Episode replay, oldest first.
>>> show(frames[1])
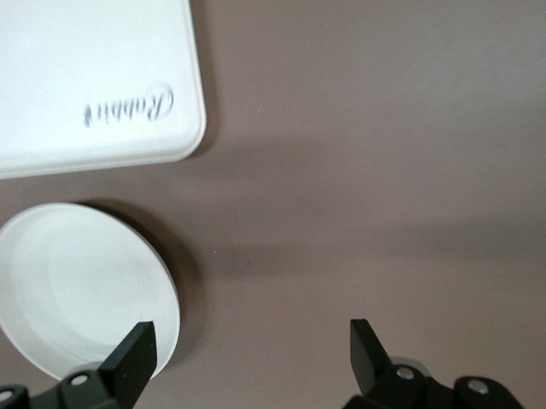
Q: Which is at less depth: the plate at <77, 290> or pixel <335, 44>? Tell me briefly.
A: Pixel <335, 44>, it seems.
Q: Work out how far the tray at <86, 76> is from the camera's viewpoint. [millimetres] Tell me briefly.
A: Somewhere near 283 mm.
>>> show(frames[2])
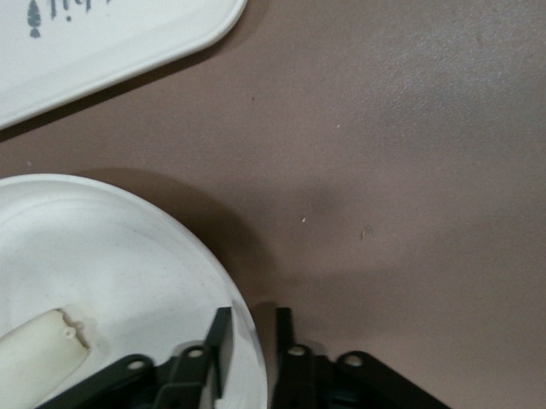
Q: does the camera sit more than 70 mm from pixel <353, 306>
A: Yes.
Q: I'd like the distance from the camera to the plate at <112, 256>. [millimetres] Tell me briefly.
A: Looks like 172 mm.
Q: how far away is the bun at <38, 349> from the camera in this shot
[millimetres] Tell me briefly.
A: 178 mm.
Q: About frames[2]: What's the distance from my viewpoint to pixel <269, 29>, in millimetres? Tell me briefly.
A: That's 152 mm.
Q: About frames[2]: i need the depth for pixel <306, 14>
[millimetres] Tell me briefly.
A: Estimated at 148 mm.
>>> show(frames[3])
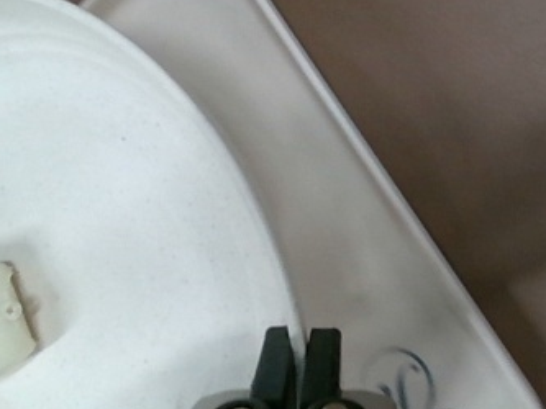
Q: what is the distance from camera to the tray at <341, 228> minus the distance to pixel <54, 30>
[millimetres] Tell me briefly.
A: The tray at <341, 228> is farther by 51 mm.
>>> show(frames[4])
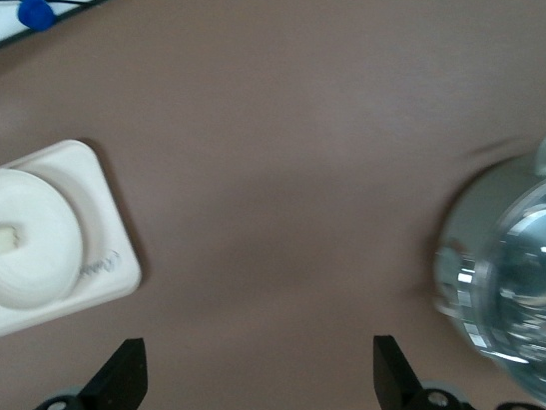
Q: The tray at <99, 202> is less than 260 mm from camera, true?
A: No.
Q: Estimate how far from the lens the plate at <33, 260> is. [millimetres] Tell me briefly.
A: Roughly 558 mm.
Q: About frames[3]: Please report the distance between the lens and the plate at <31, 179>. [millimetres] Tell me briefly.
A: Close to 186 mm.
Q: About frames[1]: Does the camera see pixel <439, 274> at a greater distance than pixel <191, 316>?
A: No.
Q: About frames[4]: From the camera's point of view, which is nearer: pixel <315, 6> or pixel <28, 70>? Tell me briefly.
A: Closer: pixel <315, 6>
